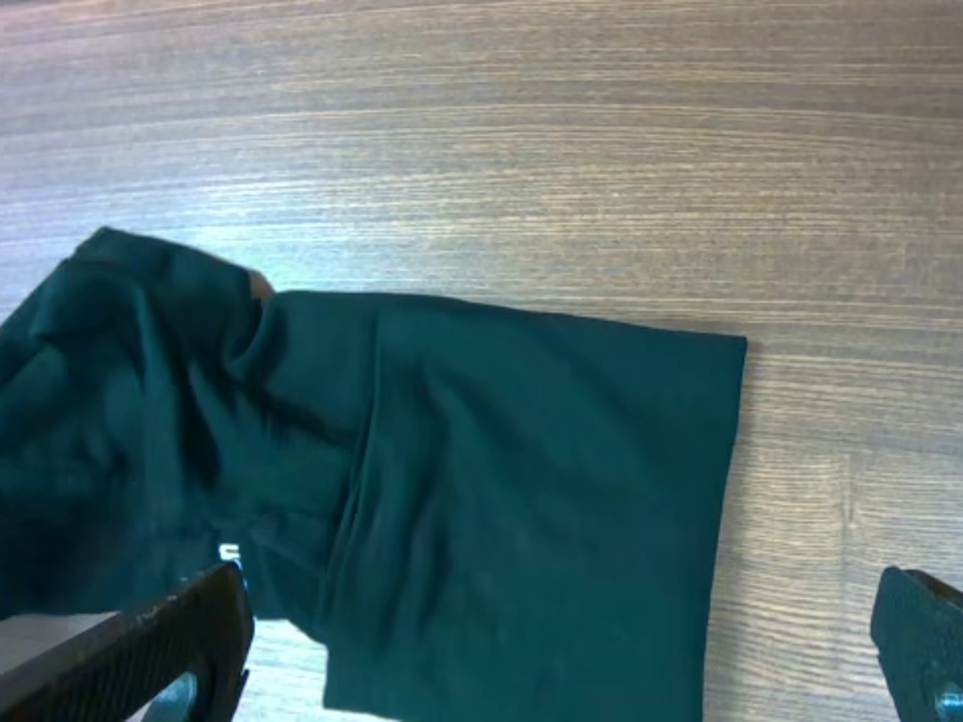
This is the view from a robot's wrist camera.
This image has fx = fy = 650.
Input: How far apart are the jaw tips and the T-shirt at x=446, y=458? I need it in cm. Number only.
Output: 23.7
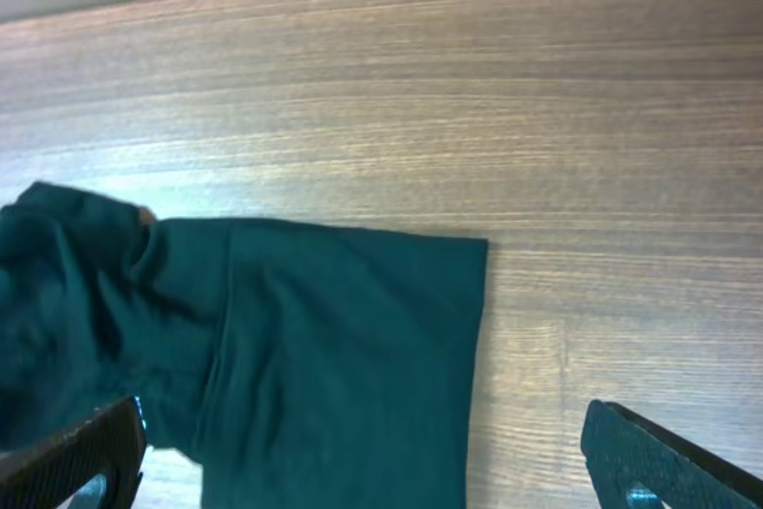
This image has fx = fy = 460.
Input: How far apart are the jaw tips and the T-shirt at x=281, y=331? I need it in cm. Number only.
Output: 24.0
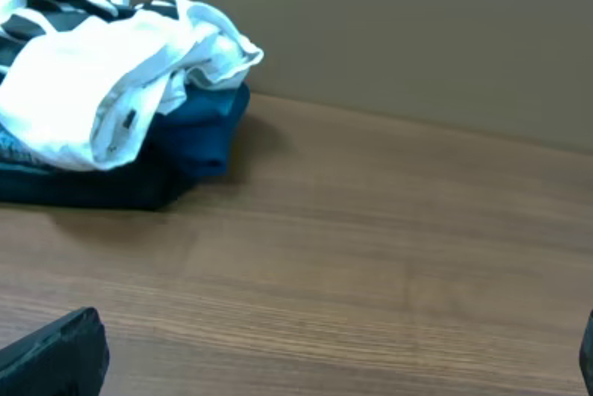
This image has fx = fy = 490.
Input: How far apart are the jaw tips and the white garment at x=99, y=58? I need it in cm. Number only.
Output: 31.1
